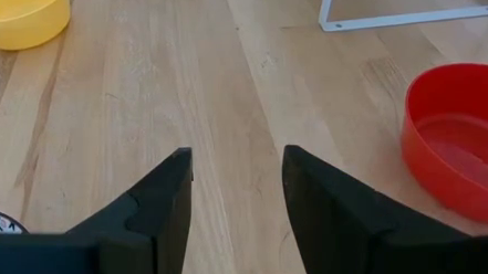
[request] How far must the jaws travel forward to reach the level of the yellow bowl at pixel (12, 4) in cm? A rough figure will do. Spell it out.
[reply] Thirty-five centimetres
[request] How far must the jaws travel forward to reach the level of the red bowl at pixel (477, 129) in cm? A rough figure will do. Spell it out.
[reply] Sixteen centimetres
[request] Give me the side offset to the yellow bowl at pixel (12, 4), measured from the fingertips. I need it in cm. A rough figure will do. Spell it out.
[reply] Left by twenty-four centimetres
[request] Camera view: the red bowl at pixel (477, 129) left or right of the gripper?
[reply] Right
